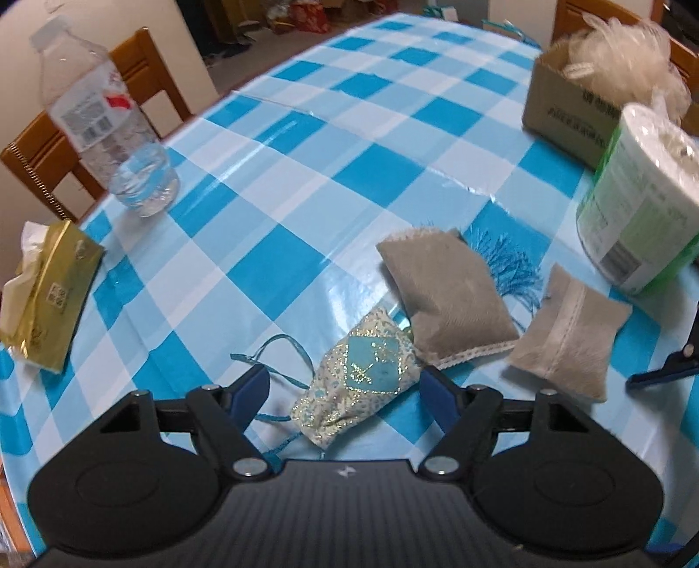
Input: Now find how far the point at (136,292) is from the patterned sachet at (362,366). Use centimeters.
Output: Around 20.2 cm.
Input: Estimate depth: the point at (111,153). Use centimeters.
Output: Its depth is about 19.6 cm.
Input: How far apart, point to point, are the point at (141,66) and the point at (111,153)? Use centimeters.
Output: ~46.8 cm
Input: I want the one farther from the camera, the patterned sachet at (362,366) or the point at (136,292).
Output: The point at (136,292) is further.
Input: I want to know how far the point at (597,213) is from the camera. Use centimeters.
Output: Close to 16.6 cm.
Input: I want to know how far the point at (355,149) is from the camera. Use centimeters.
Output: I'd estimate 26.4 cm.
